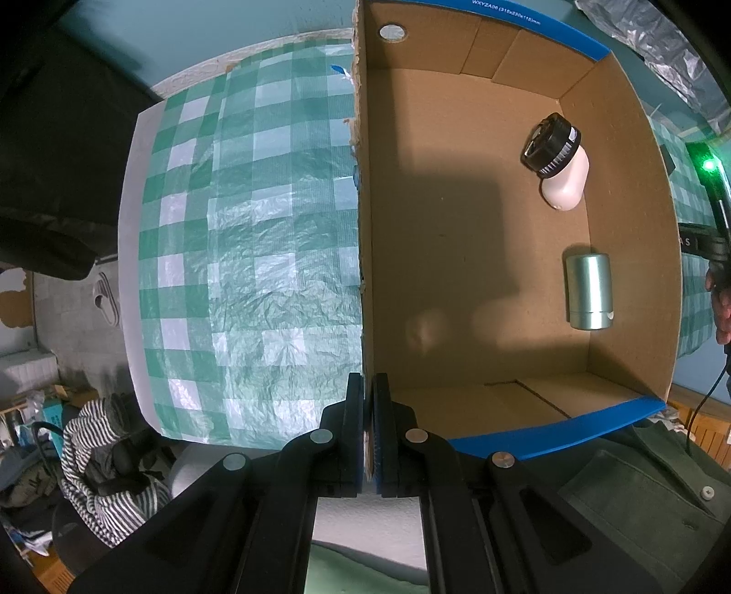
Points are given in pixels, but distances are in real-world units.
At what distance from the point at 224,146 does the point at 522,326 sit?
30.8cm

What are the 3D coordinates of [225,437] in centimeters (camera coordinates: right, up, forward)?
(-13.0, -12.2, 22.0)

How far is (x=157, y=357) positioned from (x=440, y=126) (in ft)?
1.108

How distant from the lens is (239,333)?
0.214 metres

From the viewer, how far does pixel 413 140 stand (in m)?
0.198

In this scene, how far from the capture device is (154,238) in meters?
0.209

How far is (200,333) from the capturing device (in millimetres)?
215

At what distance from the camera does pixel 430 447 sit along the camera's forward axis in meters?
0.073

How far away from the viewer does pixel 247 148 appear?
203 millimetres

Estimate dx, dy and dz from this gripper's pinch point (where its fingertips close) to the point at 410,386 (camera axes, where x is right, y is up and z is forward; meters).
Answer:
(0.037, -0.027, 0.081)

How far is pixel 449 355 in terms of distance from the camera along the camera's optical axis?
0.688 feet

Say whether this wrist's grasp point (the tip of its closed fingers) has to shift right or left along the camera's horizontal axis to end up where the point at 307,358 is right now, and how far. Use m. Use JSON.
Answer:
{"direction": "left", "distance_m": 0.044}

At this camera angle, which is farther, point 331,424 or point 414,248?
point 414,248

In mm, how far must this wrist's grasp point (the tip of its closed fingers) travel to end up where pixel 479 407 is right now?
92

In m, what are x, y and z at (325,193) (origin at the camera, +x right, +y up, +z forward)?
(-0.030, 0.089, 0.205)

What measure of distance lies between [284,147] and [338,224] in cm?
8.6

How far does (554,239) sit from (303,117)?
246 millimetres

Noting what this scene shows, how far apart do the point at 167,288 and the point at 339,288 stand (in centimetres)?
16.4

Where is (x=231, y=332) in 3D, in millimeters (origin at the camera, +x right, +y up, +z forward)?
(-110, -21, 214)

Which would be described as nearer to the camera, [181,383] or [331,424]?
[331,424]

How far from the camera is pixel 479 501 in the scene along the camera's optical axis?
0.061 meters

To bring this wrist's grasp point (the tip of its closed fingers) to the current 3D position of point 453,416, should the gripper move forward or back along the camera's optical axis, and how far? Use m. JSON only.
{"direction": "forward", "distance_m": 0.029}

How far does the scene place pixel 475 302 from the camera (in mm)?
207

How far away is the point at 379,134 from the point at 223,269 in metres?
0.171
